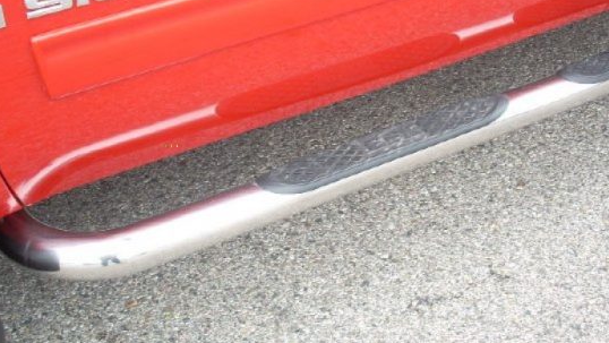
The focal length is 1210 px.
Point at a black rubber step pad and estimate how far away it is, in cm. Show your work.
Location: (384, 145)
Edges: (264, 188), (506, 102)
Span in pixels = sqrt((506 - 264)^2 + (188 - 102)^2) = 257 px
Physical span ≈ 47.2 cm
Distance = focal length * physical span / span in pixels = 1210 * 47.2 / 257 = 222.2 cm
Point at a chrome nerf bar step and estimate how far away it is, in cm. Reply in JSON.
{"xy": [393, 145], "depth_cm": 222.0}
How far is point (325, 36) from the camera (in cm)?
211.1
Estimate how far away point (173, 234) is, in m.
2.034
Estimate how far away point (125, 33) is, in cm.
189.3
